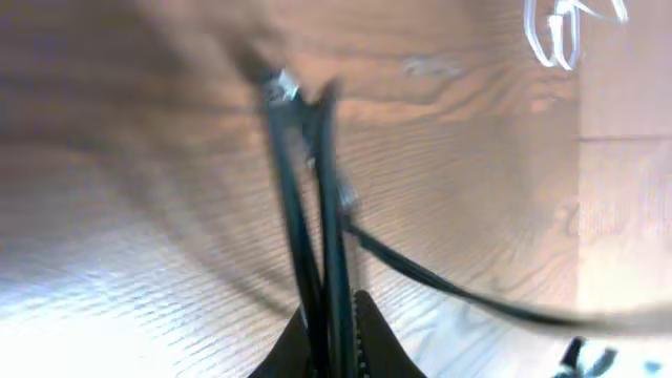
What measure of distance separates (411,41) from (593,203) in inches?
23.70

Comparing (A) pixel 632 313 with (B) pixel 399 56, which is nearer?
(B) pixel 399 56

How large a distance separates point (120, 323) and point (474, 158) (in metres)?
0.32

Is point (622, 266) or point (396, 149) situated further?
point (622, 266)

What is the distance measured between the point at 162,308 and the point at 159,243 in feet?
0.09

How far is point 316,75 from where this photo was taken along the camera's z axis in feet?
0.66

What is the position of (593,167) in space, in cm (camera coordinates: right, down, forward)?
(48.4, -4.2, 64.0)

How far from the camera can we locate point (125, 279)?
13.7 cm

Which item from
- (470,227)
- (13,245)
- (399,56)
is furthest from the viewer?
(470,227)

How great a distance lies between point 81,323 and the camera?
128mm

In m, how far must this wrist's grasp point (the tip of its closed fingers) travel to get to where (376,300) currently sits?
0.16

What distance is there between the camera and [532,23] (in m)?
0.45

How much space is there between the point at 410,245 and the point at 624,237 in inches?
23.38

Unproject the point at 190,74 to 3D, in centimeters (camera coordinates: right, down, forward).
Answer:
(-6.6, -5.1, 15.1)

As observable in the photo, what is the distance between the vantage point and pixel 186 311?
0.15 metres

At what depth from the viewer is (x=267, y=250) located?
18.2 cm

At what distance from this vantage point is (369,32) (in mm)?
230

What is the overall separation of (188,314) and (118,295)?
0.03 metres

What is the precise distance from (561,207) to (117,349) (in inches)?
25.41

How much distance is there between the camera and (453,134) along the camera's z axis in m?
0.31

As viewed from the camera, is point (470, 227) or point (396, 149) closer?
point (396, 149)

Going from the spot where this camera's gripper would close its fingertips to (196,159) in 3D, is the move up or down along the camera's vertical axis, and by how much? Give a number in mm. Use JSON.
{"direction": "up", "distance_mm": 48}

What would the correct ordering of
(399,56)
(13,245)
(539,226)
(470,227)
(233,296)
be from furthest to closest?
(539,226)
(470,227)
(399,56)
(233,296)
(13,245)

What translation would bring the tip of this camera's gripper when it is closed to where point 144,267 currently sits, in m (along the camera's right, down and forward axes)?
(-0.080, -0.001, 0.046)

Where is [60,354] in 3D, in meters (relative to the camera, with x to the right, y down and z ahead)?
(-0.102, 0.060, 0.124)

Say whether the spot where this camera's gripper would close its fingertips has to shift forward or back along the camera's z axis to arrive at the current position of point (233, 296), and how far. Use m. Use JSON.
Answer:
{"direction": "forward", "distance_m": 0.075}

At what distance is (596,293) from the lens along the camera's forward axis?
0.68 m
